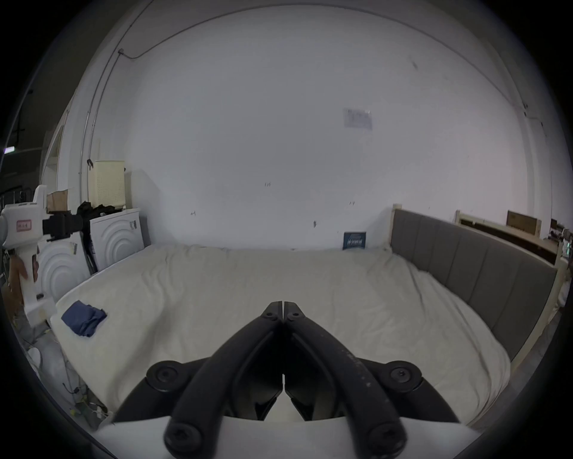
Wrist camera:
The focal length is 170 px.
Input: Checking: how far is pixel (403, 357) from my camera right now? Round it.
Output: 30 centimeters, roughly.
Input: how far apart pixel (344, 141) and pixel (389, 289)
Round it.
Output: Approximately 100 centimeters.
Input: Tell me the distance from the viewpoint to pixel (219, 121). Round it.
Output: 109 centimeters, roughly.
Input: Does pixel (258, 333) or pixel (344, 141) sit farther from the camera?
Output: pixel (344, 141)
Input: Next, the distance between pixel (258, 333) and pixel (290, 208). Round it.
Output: 115 centimeters or so.
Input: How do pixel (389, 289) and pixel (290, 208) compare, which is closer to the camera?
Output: The closer one is pixel (389, 289).
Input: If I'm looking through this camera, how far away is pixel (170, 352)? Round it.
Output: Close to 32 centimeters.
